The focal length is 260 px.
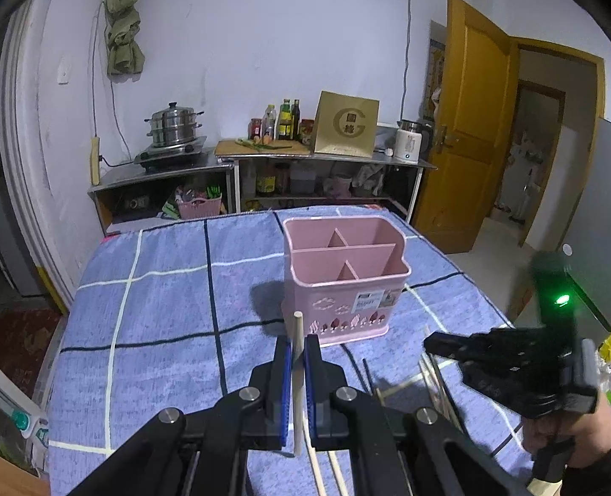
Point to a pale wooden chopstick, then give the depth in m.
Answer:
(298, 381), 0.116 m

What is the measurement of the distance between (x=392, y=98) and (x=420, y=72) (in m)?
0.341

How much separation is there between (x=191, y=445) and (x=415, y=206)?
1.765 meters

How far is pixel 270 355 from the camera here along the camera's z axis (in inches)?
12.04

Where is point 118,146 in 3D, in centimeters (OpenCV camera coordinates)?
(-107.5, -63.1, 114.8)

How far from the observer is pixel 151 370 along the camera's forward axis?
0.857ft

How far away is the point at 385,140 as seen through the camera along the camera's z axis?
1.446 metres

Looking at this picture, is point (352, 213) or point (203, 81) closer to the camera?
point (352, 213)

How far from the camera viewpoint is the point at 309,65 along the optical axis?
1302 millimetres

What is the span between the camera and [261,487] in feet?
0.550

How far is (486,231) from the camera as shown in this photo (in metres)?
2.471

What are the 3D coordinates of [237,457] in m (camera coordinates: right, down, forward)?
(-0.017, 0.052, 0.048)

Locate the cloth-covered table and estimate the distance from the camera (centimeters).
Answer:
(154, 297), 37.0 centimeters

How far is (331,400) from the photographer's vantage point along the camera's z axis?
7.2 centimetres

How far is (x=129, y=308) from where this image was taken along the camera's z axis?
0.340 meters

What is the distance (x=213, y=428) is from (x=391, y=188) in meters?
1.836

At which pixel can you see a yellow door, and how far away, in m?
[471, 119], 1.297 m

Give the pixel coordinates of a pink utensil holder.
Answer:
[344,275]

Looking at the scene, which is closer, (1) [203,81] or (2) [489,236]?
(1) [203,81]

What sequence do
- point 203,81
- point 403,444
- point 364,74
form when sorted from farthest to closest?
point 364,74 > point 203,81 > point 403,444

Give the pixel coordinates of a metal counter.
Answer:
[217, 165]
